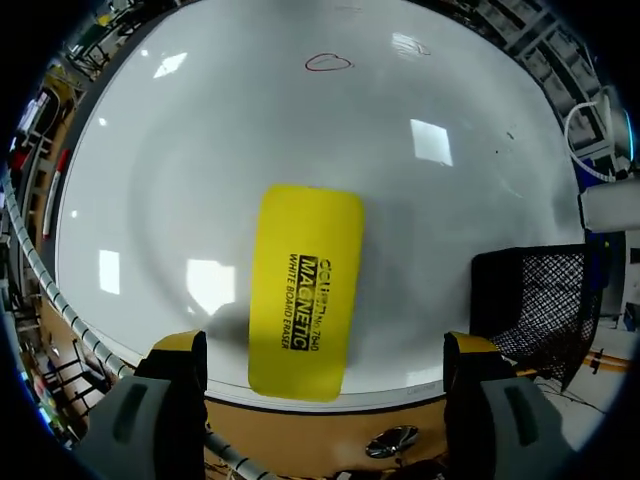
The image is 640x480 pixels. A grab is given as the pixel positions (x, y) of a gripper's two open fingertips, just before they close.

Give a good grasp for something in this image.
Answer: [[239, 290], [366, 304]]

